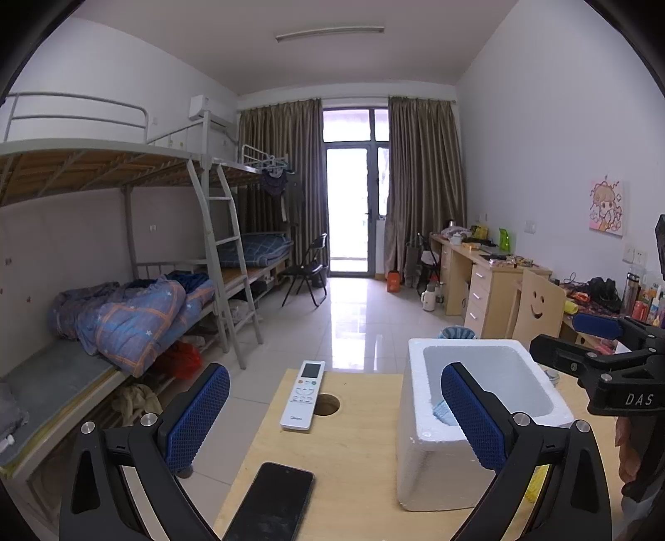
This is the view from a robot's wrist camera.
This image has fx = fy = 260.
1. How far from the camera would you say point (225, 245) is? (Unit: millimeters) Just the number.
3158
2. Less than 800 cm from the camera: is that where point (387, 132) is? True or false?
true
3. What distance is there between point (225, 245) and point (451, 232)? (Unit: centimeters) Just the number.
282.9
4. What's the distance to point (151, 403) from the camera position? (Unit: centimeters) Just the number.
109.7
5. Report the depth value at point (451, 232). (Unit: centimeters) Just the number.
265.8
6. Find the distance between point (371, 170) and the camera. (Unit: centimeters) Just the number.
342.9
